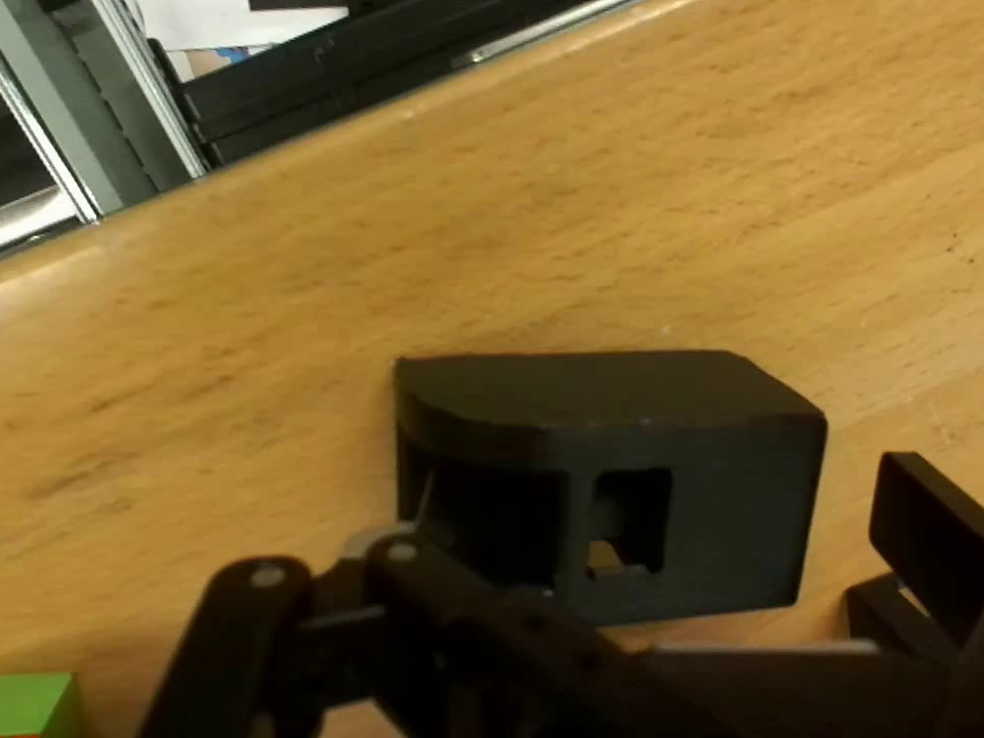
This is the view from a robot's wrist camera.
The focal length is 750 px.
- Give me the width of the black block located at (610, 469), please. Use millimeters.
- 58 millimeters.
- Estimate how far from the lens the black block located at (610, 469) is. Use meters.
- 0.142 meters.
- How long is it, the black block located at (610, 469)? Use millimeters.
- 86 millimeters.
